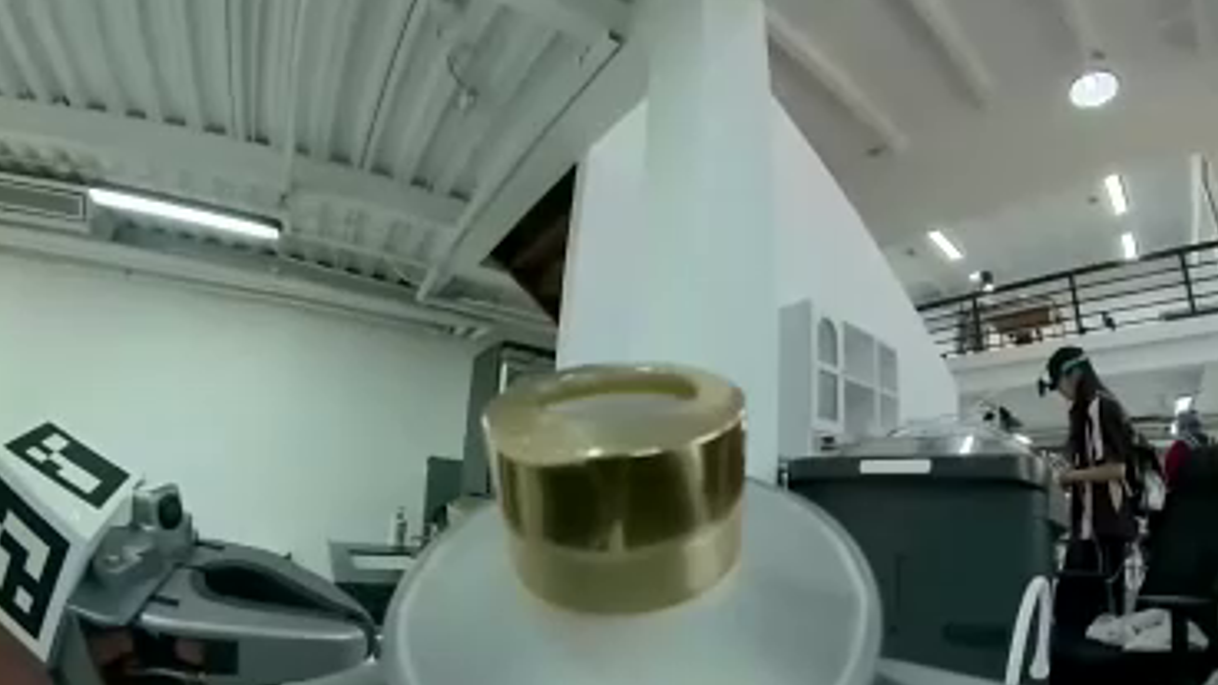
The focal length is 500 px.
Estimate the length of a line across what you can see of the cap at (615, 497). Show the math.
Real size ≈ 4.0 cm
Edge pixels: (615, 365), (615, 613)
Size in pixels = 613 − 365 = 248 px
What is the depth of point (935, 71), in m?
4.03
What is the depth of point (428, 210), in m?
2.34
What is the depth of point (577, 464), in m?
0.06
